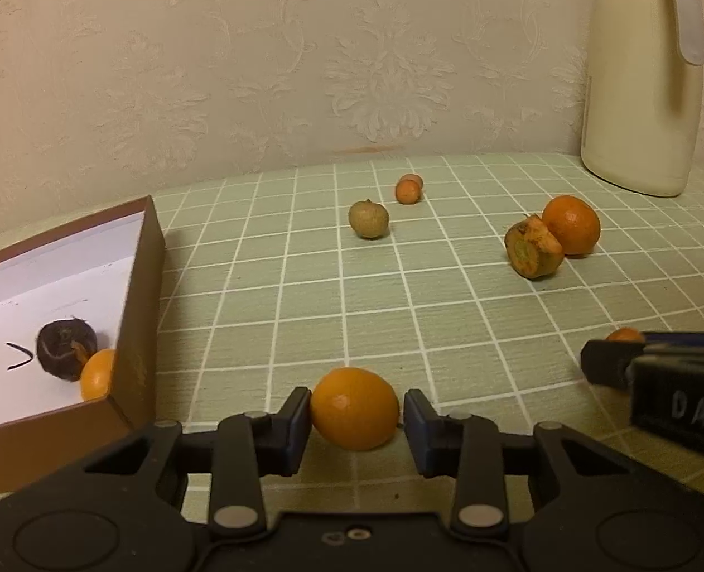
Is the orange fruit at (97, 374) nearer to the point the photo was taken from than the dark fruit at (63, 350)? yes
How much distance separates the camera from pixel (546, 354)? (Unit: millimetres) 188 millimetres
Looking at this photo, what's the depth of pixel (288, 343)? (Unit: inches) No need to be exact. 8 inches
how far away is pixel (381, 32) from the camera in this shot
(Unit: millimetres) 367 millimetres
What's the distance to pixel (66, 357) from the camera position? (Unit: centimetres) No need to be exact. 19 centimetres
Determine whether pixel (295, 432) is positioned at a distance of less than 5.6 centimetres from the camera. no
